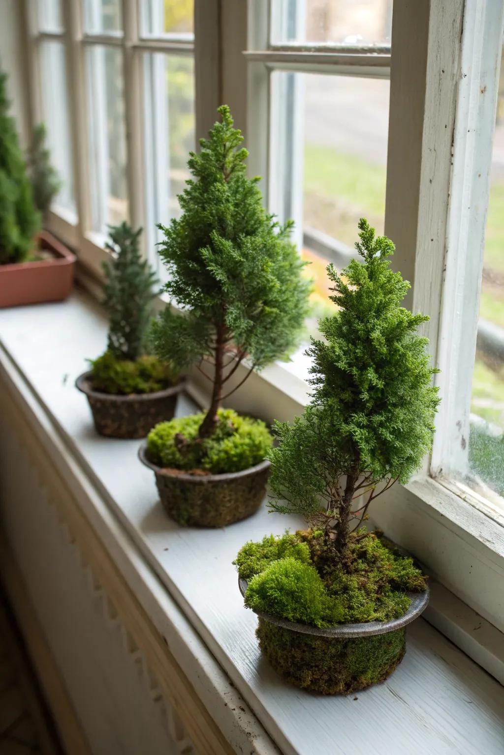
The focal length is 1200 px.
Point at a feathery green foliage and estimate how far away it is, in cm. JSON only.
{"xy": [227, 271], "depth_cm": 104.2}
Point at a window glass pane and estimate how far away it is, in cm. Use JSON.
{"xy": [328, 167], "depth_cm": 125.0}
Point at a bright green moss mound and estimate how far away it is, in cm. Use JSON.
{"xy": [328, 578], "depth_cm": 94.9}
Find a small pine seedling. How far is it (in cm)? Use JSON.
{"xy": [358, 400], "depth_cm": 90.5}
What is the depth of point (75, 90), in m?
1.805
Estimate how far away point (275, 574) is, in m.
0.938
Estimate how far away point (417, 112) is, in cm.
95.9
